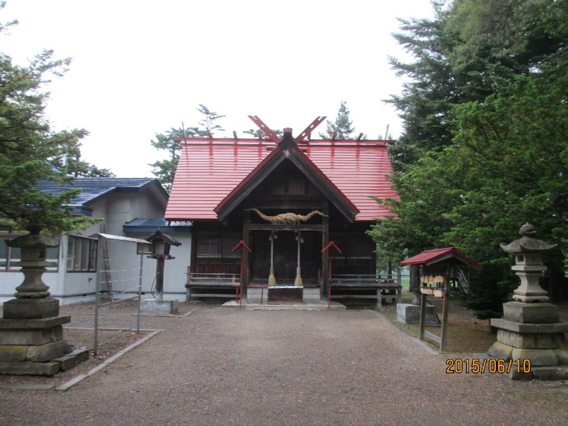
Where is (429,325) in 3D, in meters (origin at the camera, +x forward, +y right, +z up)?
(10.88, 3.81, -2.93)

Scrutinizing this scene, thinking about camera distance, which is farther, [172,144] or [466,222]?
[172,144]

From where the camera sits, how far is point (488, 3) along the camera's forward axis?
9.68m

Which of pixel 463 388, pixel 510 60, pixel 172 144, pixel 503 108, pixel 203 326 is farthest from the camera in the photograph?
pixel 172 144

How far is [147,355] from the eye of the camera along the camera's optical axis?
7457 mm

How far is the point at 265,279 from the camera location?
52.7 ft

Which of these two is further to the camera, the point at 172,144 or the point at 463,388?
the point at 172,144

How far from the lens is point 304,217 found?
14430mm

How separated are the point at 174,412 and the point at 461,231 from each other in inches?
232

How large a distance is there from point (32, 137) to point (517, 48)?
1170cm

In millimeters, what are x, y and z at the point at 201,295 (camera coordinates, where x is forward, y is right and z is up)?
(15547, -3071, -3082)

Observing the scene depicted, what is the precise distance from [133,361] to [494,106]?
26.4 ft

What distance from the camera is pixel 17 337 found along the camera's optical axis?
6254mm

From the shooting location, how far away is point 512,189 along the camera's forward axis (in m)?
7.11

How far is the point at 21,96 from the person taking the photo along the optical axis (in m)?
7.76

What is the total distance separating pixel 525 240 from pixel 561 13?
6.15 metres

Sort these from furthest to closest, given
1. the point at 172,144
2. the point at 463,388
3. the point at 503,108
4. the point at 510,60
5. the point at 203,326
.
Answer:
the point at 172,144 → the point at 510,60 → the point at 203,326 → the point at 503,108 → the point at 463,388

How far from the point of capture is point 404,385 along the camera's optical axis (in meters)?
5.86

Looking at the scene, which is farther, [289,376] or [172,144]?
[172,144]

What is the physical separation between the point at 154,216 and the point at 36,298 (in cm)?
1564

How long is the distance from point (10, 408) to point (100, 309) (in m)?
8.96

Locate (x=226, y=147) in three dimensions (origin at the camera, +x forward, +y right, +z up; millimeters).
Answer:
(19703, -2711, 3105)

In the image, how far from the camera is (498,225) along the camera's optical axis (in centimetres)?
704
